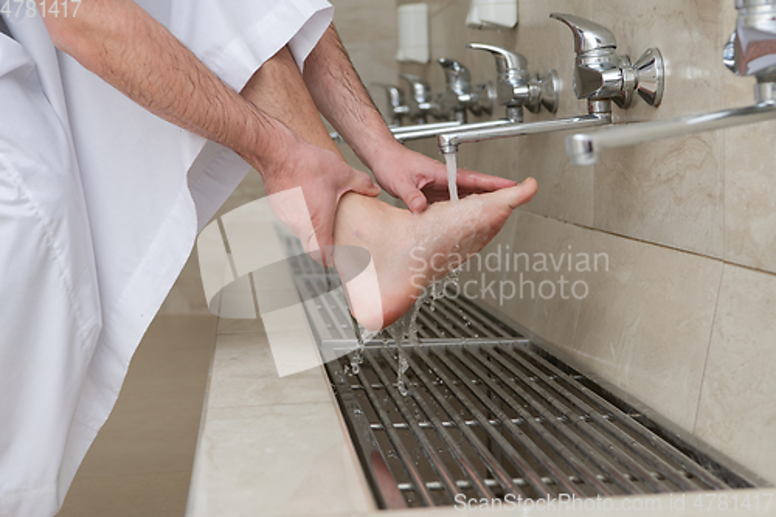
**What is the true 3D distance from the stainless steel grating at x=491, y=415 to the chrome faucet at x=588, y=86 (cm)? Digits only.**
37.1

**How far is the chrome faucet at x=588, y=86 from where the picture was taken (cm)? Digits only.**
121.1

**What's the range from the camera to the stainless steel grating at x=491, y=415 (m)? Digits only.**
1.135

